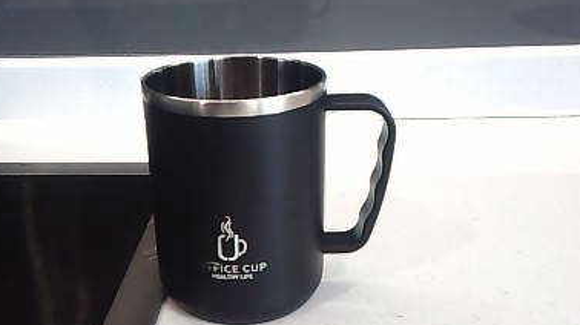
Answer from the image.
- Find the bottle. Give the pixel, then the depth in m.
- The camera can't see the bottle from here.
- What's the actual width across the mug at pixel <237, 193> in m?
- About 0.111 m.
